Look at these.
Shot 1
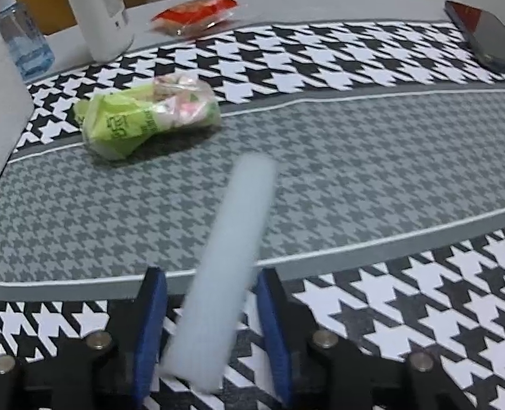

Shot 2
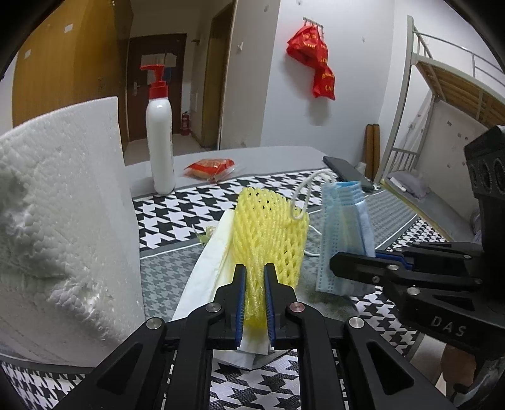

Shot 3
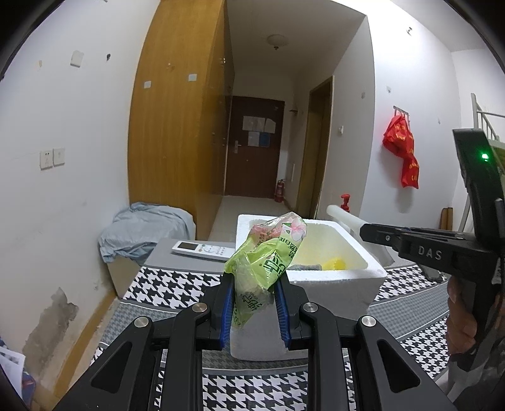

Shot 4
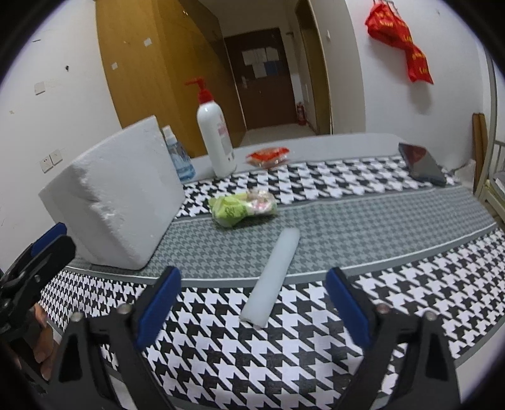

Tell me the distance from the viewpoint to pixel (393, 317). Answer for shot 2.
It's about 0.150 metres away.
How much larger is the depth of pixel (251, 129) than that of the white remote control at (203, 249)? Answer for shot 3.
Pixel (251, 129) is 3.066 metres farther back.
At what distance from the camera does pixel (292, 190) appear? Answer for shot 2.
Somewhere near 0.331 metres.
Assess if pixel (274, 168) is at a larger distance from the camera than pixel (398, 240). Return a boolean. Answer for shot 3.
True
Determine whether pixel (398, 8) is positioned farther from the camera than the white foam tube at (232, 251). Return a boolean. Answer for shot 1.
True
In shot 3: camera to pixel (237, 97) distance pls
The depth is 3.296 metres.
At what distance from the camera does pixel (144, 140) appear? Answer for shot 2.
I'd estimate 2.953 metres.
